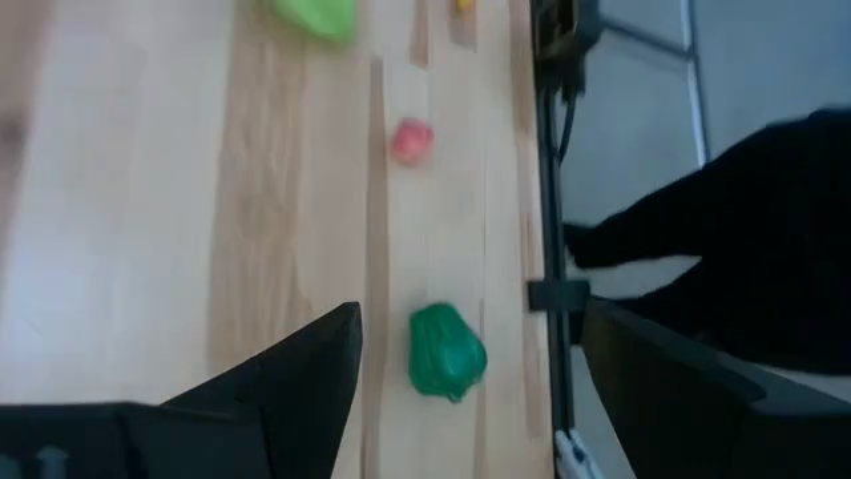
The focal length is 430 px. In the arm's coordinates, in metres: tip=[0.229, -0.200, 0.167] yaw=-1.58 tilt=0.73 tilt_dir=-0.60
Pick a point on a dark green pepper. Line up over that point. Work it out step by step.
Dark green pepper: at (447, 365)
Going straight down, the gripper lands at: (320, 335)
Offset right in the image ≈ 0.064 m
Offset up in the image ≈ -0.017 m
Image right, in the arm's axes = (cos(yaw), sin(yaw)) = (cos(-1.58), sin(-1.58)) = (-0.009, -1.000)
Image up, in the arm's axes = (-sin(yaw), cos(yaw)) = (1.000, -0.009)
Move = offset right * image right + offset up * image up = 0.064 * (-0.009, -1.000) + (-0.017) * (1.000, -0.009) = (-0.018, -0.064) m
Target = tip + move = (0.229, -0.200) + (-0.018, -0.064) = (0.211, -0.264) m
Length of the move = sqrt((-0.018)^2 + (-0.064)^2) = 0.066 m
Lined up before the move (within 0.02 m)? 0.066 >= 0.02, so no
